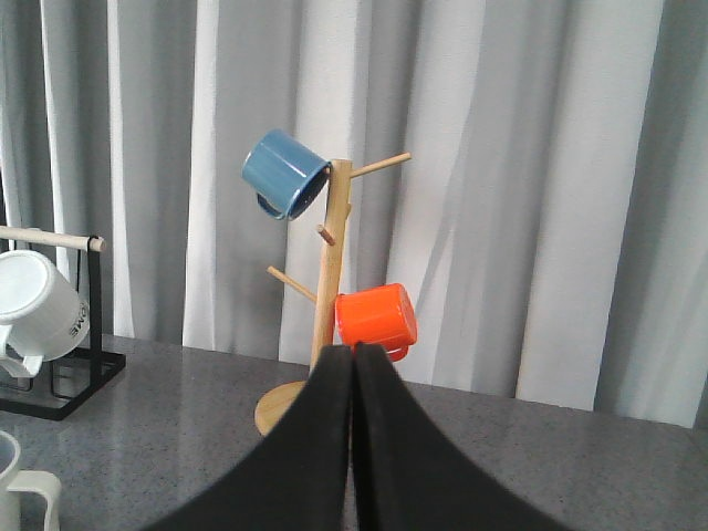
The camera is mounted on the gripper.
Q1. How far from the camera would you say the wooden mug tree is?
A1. 22.4 inches

